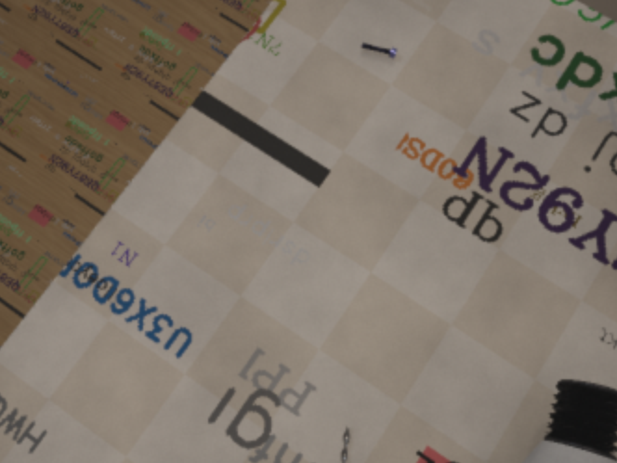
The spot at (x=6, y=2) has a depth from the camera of 1160mm.
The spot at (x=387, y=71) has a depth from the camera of 270mm.
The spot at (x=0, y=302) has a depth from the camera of 923mm.
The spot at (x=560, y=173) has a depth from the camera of 257mm.
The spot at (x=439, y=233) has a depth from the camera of 241mm.
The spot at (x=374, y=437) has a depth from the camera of 206mm.
